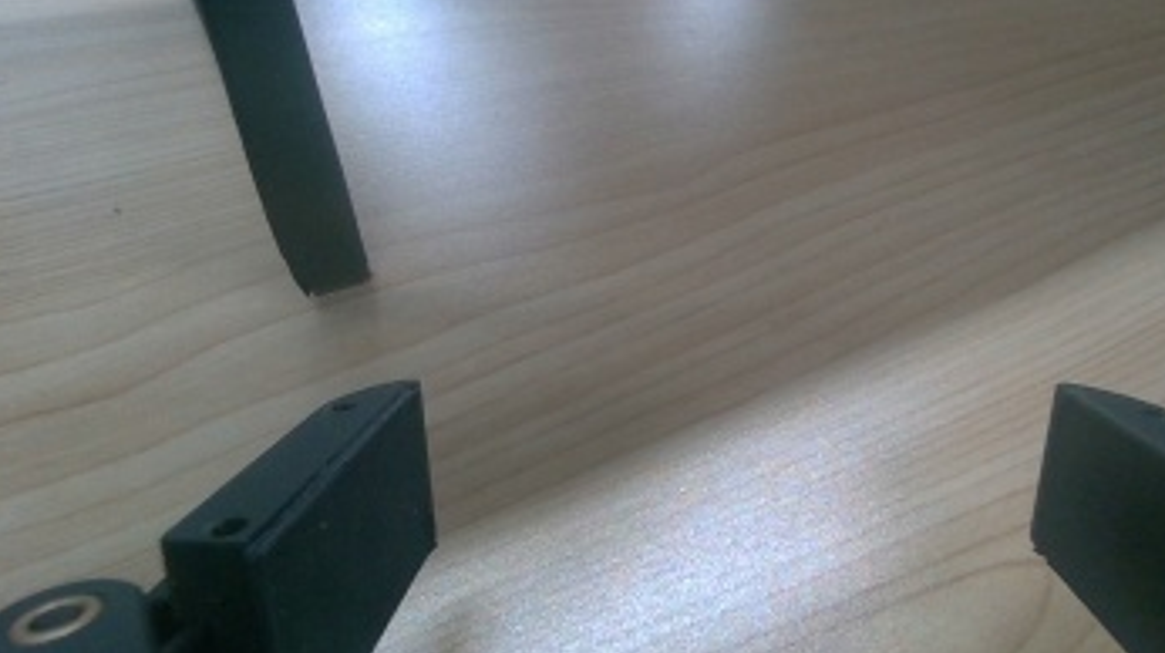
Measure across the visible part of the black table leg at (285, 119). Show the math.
True size ≈ 1.4 cm
Opposite edges: (241, 135), (320, 108)
Size in pixels = sqrt((320 - 241)^2 + (135 - 108)^2) = 83 px
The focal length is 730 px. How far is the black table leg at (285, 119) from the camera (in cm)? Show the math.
Depth = focal length * true size / size in pixels = 730 * 1.4 / 83 = 12.3 cm
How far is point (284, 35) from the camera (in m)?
0.11
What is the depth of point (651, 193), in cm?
18.9
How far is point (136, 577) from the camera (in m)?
0.12
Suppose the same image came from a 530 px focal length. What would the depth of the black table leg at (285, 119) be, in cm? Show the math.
Depth = focal length * true size / size in pixels = 530 * 1.4 / 83 = 8.9 cm
